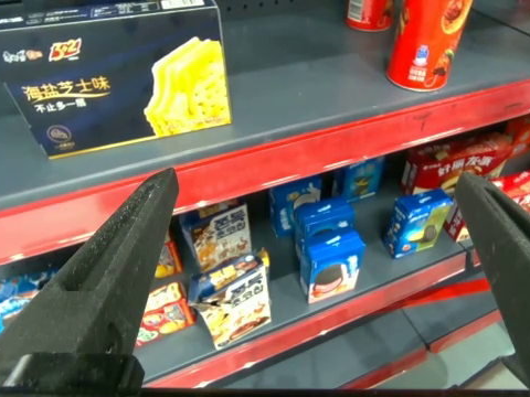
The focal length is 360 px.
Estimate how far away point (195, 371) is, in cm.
59.2
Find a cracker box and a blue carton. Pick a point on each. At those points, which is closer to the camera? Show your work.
Cracker box: at (109, 70), depth ≈ 20.3 cm
Blue carton: at (358, 178), depth ≈ 77.7 cm
Depths: 20.3 < 77.7
Closer: cracker box
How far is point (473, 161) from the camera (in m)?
0.818
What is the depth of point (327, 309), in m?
0.655
